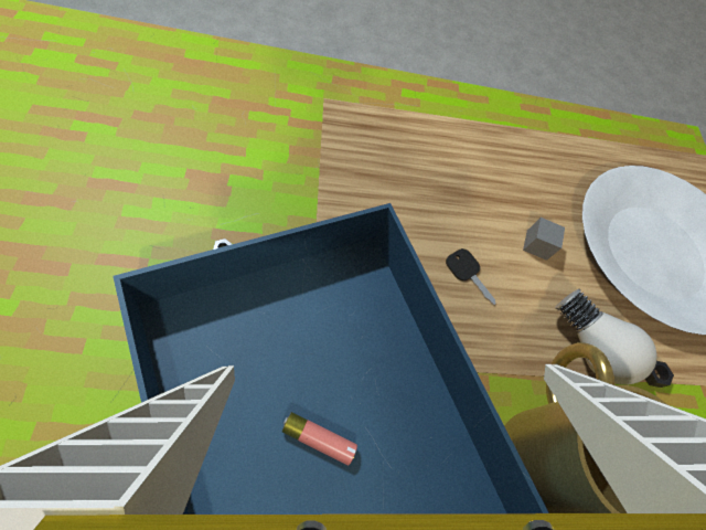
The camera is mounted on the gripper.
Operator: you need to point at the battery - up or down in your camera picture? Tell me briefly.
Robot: Should be down.
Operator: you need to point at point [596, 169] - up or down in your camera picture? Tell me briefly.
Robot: Should be up.
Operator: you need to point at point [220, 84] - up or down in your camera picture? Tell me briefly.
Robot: Should be up.
